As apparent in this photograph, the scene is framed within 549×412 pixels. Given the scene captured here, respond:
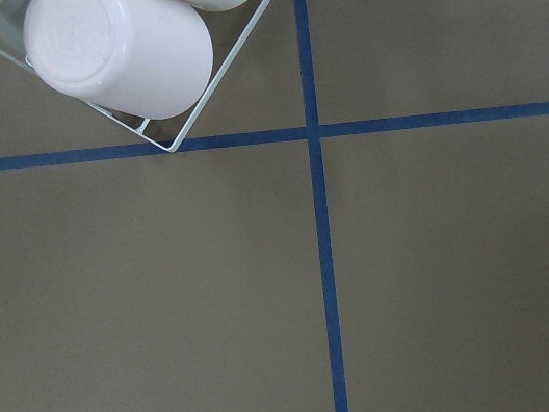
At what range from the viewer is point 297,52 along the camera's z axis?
378mm

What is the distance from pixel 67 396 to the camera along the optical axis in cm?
38.1

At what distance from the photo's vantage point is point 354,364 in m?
0.376

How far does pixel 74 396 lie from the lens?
0.381 metres

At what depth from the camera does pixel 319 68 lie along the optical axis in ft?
1.238

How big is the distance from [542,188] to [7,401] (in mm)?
449

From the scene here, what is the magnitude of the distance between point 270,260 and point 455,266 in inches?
5.64

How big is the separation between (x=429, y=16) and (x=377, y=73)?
61 millimetres

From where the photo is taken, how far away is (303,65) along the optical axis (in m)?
0.378

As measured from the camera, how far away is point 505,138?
1.227ft

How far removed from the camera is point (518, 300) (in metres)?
0.373

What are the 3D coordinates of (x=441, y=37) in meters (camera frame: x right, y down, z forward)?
(0.131, -0.132, 0.375)

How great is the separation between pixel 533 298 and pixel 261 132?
0.247 m

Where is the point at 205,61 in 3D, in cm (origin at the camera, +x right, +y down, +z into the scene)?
(-4.0, -8.4, 28.2)

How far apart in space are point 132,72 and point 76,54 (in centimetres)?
2.6

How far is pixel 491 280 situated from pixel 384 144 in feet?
0.439

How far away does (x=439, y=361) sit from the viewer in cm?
37.5

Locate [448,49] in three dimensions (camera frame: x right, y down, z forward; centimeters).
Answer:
(13.6, -12.3, 37.5)
